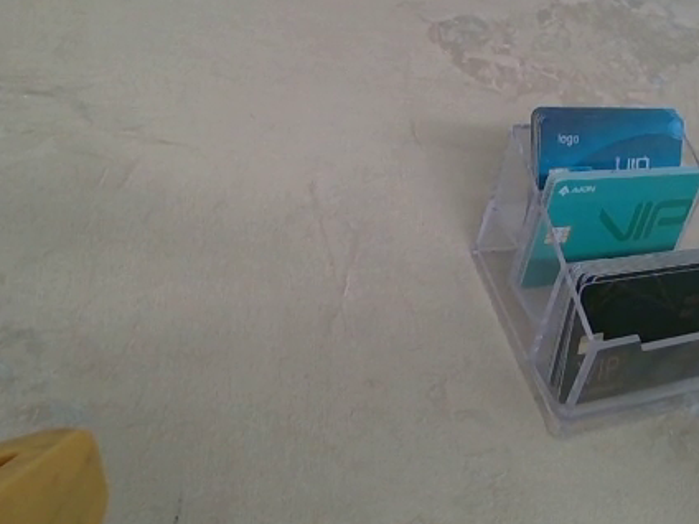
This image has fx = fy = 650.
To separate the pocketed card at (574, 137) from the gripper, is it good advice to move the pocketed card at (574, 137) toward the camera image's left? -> No.
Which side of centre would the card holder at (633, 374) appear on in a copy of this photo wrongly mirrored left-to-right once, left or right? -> Left.
